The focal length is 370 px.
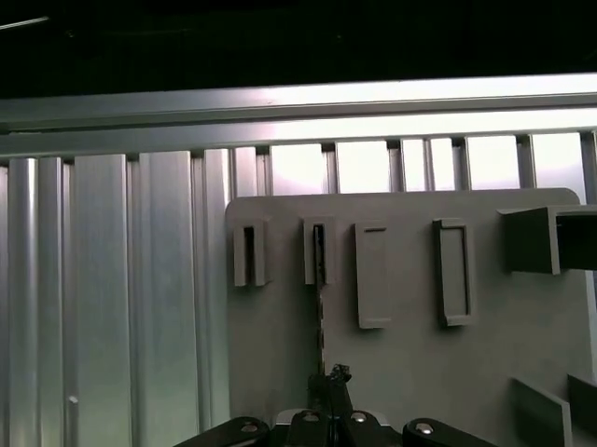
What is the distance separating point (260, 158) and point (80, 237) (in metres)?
0.116

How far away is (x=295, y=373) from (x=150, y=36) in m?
0.977

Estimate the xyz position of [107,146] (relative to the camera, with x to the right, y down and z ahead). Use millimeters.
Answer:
(-113, -49, 220)

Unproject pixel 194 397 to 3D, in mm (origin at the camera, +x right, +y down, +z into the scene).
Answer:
(-59, 98, 213)

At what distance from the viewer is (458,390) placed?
0.685 ft

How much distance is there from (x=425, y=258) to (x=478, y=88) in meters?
0.109

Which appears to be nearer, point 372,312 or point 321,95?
point 372,312

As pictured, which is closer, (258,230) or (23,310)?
(258,230)

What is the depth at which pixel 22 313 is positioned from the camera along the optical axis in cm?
21.4

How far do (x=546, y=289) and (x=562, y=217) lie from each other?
52mm

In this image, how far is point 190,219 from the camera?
0.218 metres

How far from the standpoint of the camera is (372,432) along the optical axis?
10.5 cm

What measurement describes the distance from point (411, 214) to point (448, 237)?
24 millimetres

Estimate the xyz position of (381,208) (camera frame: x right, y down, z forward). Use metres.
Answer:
(0.049, -0.012, 0.213)

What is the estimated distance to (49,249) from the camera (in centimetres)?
21.7

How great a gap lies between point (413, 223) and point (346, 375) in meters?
0.097

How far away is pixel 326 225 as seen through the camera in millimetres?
190

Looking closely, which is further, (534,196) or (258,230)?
(534,196)

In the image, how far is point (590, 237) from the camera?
0.625 ft

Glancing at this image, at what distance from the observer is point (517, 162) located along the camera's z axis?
0.224 m

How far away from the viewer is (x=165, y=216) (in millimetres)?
218
